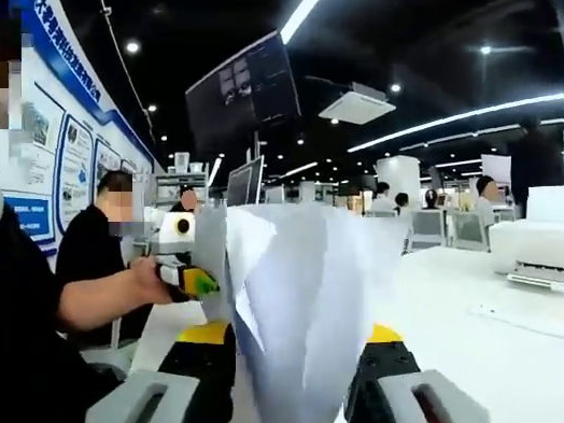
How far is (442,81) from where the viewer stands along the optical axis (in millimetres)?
2288

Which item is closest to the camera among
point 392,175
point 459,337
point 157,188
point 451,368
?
point 451,368

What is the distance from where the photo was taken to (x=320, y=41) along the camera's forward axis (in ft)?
6.687

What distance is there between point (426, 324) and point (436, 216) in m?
2.313

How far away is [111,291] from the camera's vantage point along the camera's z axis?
11.10 inches

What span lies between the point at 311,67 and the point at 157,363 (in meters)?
3.216

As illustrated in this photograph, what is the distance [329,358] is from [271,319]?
0.086 feet

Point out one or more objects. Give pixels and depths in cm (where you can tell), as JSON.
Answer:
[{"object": "table", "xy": [460, 314], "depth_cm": 29.5}, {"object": "white printer", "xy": [546, 255]}]

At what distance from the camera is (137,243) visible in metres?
3.080

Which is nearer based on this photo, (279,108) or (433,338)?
(433,338)

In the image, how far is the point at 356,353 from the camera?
67 millimetres

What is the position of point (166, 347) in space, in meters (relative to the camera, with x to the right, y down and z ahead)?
(-0.184, 0.210, 0.275)

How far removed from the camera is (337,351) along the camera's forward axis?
0.223 feet

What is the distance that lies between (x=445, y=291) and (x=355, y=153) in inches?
215.27

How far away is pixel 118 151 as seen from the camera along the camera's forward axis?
8.739 ft

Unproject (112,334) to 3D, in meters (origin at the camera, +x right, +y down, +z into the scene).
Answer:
(-0.737, 0.515, 0.661)

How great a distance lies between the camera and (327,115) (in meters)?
3.384

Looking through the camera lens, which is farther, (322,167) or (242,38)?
(322,167)
